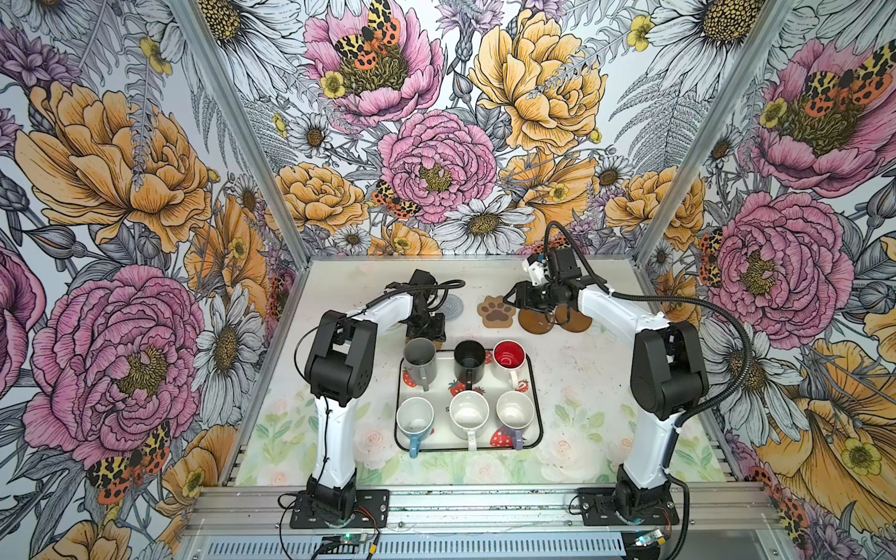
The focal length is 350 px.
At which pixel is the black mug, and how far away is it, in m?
(469, 355), 0.936 m
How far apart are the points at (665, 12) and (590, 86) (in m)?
0.190
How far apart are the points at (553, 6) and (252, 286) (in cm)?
100.1
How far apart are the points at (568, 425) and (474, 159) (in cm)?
75.4
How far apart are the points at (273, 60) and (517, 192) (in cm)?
71.0
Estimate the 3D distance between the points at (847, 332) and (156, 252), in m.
1.254
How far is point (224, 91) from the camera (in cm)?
83.7
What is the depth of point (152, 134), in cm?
66.2
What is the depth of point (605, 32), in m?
0.791
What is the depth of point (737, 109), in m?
0.861
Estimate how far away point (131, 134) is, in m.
0.620
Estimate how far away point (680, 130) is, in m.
0.951
